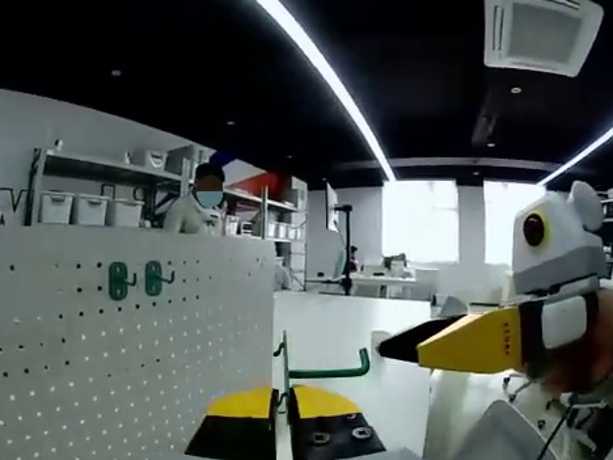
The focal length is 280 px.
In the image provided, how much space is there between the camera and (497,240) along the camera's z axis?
4986 mm

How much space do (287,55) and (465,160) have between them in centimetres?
403.3

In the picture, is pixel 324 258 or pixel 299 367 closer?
pixel 299 367

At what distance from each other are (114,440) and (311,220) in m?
5.937

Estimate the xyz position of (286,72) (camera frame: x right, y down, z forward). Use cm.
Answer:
(-17.8, -171.8, 267.5)

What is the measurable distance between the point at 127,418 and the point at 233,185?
4.506m

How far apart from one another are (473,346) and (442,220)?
6108mm

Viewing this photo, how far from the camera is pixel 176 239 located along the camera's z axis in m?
0.337

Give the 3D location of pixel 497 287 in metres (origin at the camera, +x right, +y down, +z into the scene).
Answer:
(4.095, 1.085, 4.796)

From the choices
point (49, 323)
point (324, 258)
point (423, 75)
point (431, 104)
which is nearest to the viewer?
point (49, 323)

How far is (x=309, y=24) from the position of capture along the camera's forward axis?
1.931 m

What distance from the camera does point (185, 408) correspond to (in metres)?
0.323

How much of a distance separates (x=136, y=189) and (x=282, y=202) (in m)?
2.655

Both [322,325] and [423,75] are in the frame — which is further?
[423,75]

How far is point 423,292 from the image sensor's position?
406.6 centimetres

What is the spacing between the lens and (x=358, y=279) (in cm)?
353.4

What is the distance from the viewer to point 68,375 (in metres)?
0.176

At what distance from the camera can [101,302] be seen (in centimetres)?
23.1

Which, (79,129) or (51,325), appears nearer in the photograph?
(51,325)

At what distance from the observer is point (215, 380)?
1.274 ft

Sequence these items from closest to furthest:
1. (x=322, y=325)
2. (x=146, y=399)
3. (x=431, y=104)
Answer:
(x=146, y=399)
(x=322, y=325)
(x=431, y=104)

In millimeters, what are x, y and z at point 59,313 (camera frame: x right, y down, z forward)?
(-241, 77, 182)

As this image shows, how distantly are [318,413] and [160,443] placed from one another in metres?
0.373
